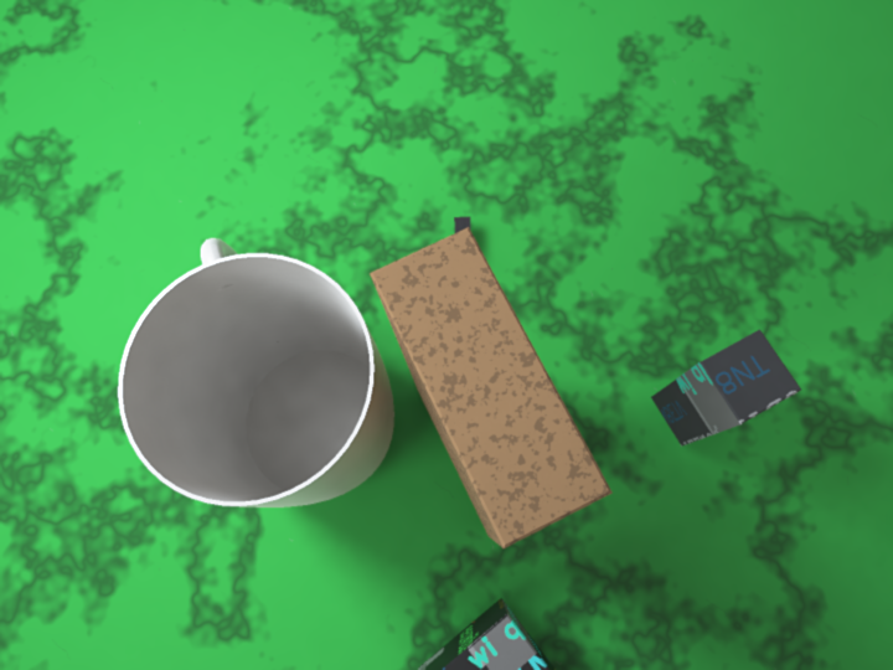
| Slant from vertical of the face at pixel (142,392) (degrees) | 0° |
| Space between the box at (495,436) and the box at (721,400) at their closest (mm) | 82 mm |
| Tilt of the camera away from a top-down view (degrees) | 15° |
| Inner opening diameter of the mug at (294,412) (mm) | 96 mm |
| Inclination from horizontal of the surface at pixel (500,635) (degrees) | 0° |
